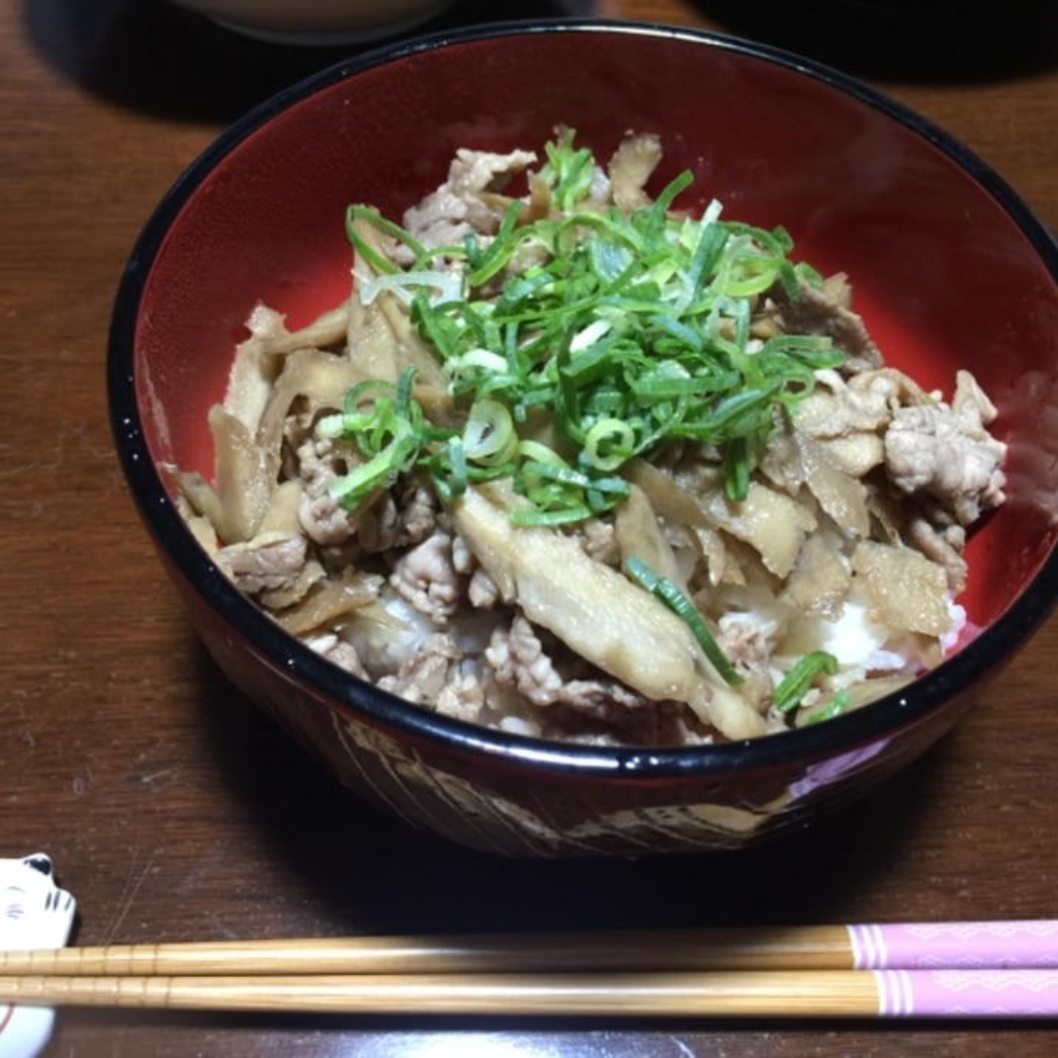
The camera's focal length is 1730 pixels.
* **real distance the rice bowl food seen at column 597, row 466 to the chopped green onion seen at column 585, row 342:** 1 inch.
* **breadth of the rice bowl food seen at column 597, row 466:** 5 inches.
* **the chopped green onion seen at column 585, row 342_width:** 3 inches.
